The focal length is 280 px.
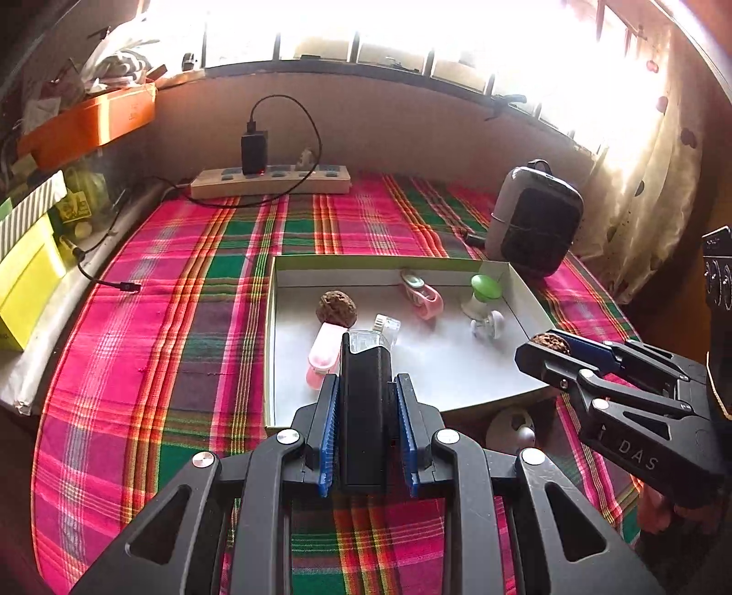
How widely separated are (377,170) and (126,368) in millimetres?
524

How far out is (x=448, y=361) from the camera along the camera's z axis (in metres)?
0.220

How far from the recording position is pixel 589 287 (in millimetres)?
365

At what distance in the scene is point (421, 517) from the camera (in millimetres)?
135

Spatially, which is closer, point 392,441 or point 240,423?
point 392,441

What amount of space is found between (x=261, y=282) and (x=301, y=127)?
35.1 centimetres

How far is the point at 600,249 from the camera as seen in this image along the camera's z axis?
22.93 inches

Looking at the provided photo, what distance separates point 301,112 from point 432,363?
0.468 metres

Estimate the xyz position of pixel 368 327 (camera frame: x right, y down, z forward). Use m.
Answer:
(0.002, 0.013, 0.232)

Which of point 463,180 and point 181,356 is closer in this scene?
point 181,356

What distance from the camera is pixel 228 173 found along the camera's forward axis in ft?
1.250

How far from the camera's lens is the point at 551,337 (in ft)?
0.479

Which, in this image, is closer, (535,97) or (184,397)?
(184,397)

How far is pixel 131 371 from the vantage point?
0.163m

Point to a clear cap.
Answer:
(366,343)

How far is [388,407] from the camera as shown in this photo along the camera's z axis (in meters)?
0.105

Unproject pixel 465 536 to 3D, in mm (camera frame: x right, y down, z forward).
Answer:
(20, 46, 42)

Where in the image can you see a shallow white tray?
[293,403]

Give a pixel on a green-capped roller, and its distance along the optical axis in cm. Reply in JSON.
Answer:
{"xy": [485, 298], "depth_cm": 24.1}

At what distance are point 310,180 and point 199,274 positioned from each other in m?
0.233
